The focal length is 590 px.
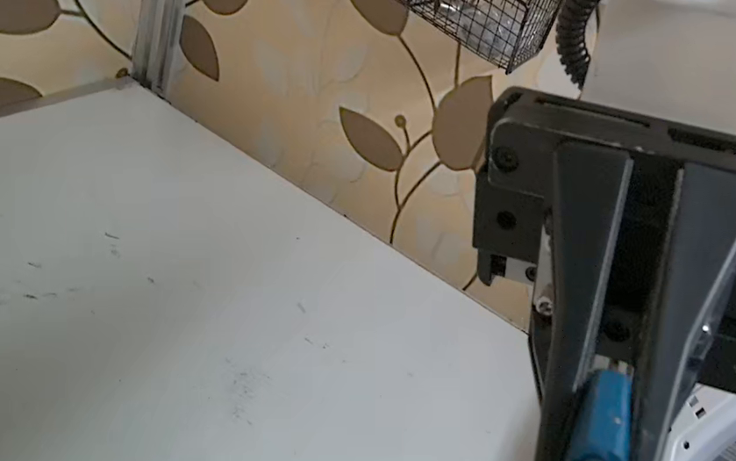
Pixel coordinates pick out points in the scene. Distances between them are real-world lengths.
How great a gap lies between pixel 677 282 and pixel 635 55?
0.199 ft

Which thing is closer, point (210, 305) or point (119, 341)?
point (119, 341)

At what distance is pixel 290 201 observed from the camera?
827 mm

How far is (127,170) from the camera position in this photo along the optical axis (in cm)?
78.5

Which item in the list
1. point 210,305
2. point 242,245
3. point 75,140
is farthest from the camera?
point 75,140

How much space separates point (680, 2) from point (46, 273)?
0.640 m

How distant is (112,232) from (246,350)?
0.189 m

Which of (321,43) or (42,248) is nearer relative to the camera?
(42,248)

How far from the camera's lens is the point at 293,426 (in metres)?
0.583

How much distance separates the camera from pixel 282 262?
0.739 metres

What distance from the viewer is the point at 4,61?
0.808m

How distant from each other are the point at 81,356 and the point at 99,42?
0.457 metres

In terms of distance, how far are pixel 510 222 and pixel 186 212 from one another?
0.625 meters

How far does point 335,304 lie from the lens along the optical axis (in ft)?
2.335

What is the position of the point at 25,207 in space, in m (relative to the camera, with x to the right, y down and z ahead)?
(-0.316, -0.022, 0.701)

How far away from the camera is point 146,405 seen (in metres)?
0.569

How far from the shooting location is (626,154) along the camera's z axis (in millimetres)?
137

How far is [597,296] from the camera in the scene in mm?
122

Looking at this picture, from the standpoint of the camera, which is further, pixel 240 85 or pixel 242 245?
pixel 240 85

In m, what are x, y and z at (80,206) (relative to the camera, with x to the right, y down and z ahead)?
(-0.277, -0.024, 0.720)

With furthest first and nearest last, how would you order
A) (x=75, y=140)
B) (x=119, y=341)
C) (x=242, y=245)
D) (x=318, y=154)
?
(x=318, y=154) > (x=75, y=140) > (x=242, y=245) > (x=119, y=341)

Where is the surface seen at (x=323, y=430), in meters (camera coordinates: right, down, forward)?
(-0.033, 0.175, 0.587)

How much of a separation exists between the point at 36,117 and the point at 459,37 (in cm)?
50.8
